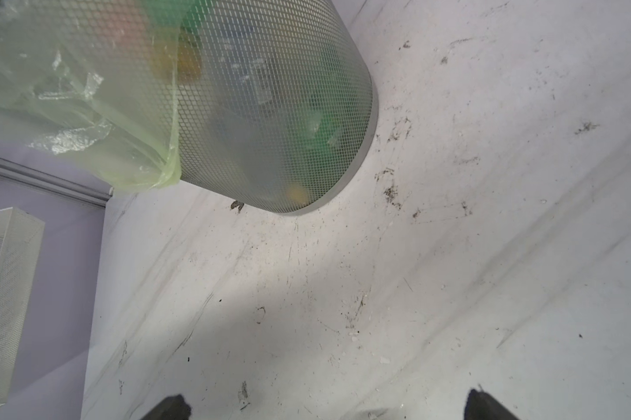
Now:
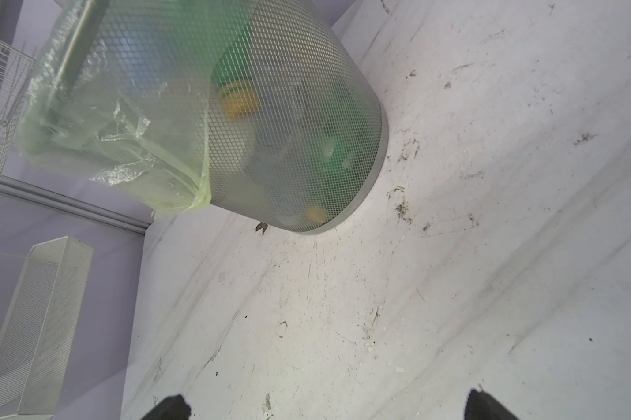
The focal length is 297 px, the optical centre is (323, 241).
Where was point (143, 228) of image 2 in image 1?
[103, 200]
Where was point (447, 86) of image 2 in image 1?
[444, 61]
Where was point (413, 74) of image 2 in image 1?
[406, 45]
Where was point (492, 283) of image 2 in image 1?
[483, 275]
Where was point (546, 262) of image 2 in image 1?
[540, 256]
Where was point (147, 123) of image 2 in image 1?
[98, 80]
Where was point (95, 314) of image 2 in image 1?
[50, 293]
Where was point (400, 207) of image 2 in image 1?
[388, 191]
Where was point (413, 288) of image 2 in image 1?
[401, 277]
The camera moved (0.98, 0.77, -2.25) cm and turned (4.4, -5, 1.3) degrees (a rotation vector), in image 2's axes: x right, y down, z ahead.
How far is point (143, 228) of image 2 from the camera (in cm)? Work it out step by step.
In image 1: (103, 200)
Lens distortion: small
Corrected for the turn = (103, 200) rotated by (-4.4, 5, -1.3) degrees = (142, 229)
Shift in x = 142 - 143 = -1 px, too small to triangulate
Estimated depth ≈ 90.9 cm
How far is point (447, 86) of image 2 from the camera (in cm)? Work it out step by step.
In image 1: (444, 61)
Lens distortion: small, but non-square pixels can throw off triangulation
Estimated depth ≈ 33.1 cm
